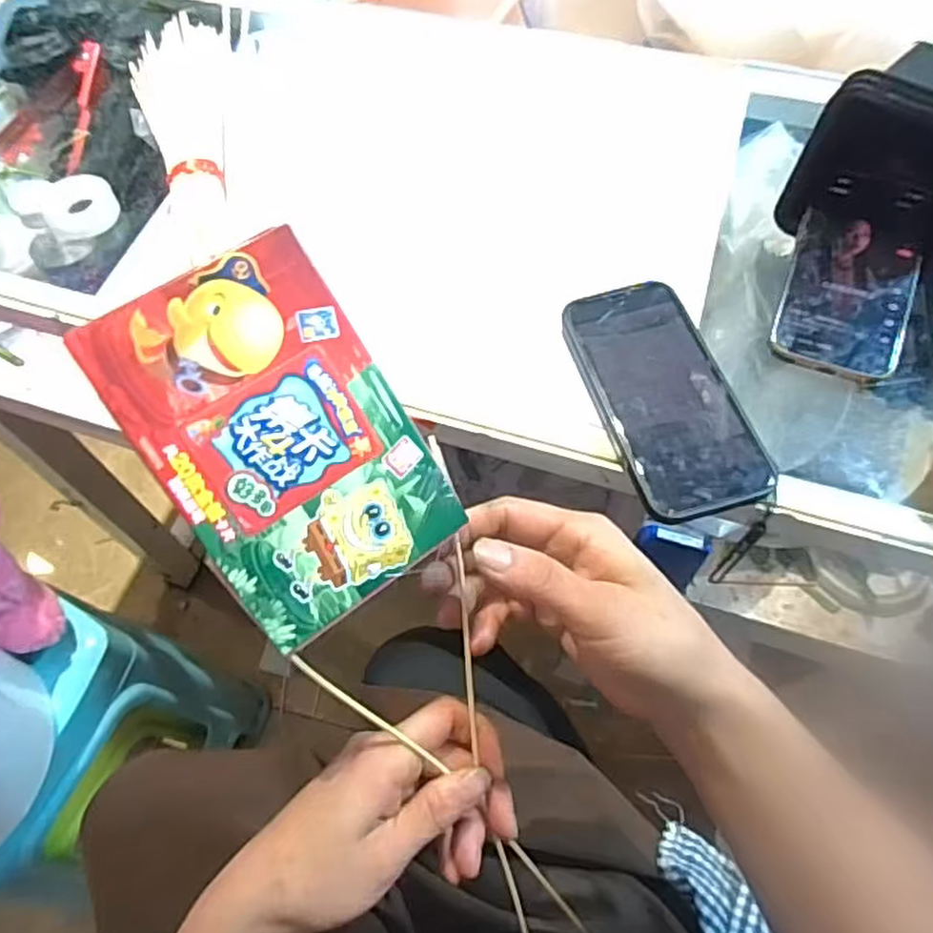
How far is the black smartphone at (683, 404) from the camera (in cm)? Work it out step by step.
Edges: (603, 293), (723, 516)
True size across the view ~ 15.2 cm
Apparent size = sqrt((723 - 603)**2 + (516 - 293)**2) = 253 px
Focal length ~ 710 px
Depth = focal length * true size / apparent size = 710 * 15.2 / 253 = 42.7 cm
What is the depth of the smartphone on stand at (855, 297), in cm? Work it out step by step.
Edges: (868, 220), (828, 374)
True size across the view ~ 10.0 cm
Apparent size = sqrt((868 - 828)**2 + (374 - 220)**2) = 159 px
Depth = focal length * true size / apparent size = 710 * 10.0 / 159 = 44.7 cm
